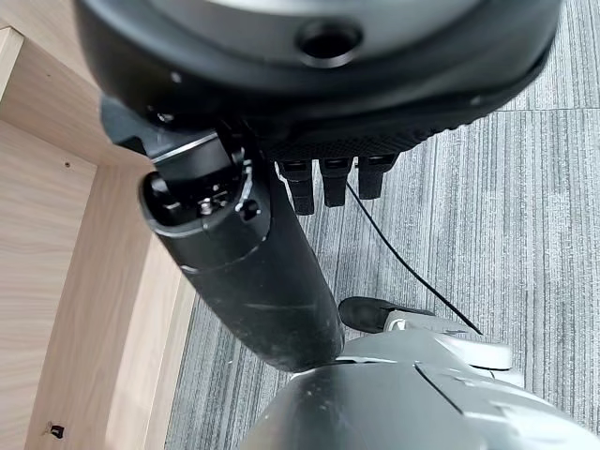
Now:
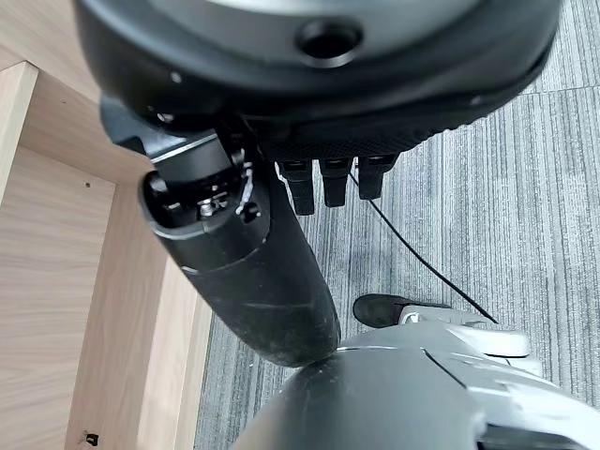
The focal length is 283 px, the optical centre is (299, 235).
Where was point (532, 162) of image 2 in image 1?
[520, 177]
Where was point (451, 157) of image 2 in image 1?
[443, 167]
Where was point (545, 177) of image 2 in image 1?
[531, 193]
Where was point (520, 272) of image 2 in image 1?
[502, 283]
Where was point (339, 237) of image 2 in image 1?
[329, 238]
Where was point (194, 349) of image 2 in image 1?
[172, 343]
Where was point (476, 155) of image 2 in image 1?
[468, 166]
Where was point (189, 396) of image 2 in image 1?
[164, 391]
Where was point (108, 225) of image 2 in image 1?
[86, 208]
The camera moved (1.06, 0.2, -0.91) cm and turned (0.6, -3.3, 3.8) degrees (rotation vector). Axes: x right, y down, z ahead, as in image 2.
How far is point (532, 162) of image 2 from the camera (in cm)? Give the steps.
In image 1: (520, 177)
Lens distortion: small
With the camera's turn undone = (520, 177) rotated by (-0.6, 3.3, -3.8) degrees = (542, 162)
Shift in x = 542 - 532 = 10 px
Pixels from centre = 542 - 299 = 243 px
Depth = (focal length * move right - pixels from centre * move ahead) / shift = (283 * 1.06 - 243 * (-0.91)) / 10 = (299.98 - (-221.13)) / 10 = 521.11 / 10 = 52.1 cm
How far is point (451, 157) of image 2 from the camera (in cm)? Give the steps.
In image 1: (443, 167)
Lens distortion: small
With the camera's turn undone = (443, 167) rotated by (-0.6, 3.3, -3.8) degrees = (459, 158)
Shift in x = 459 - 451 = 8 px, too small to triangulate
Depth: about 56.3 cm
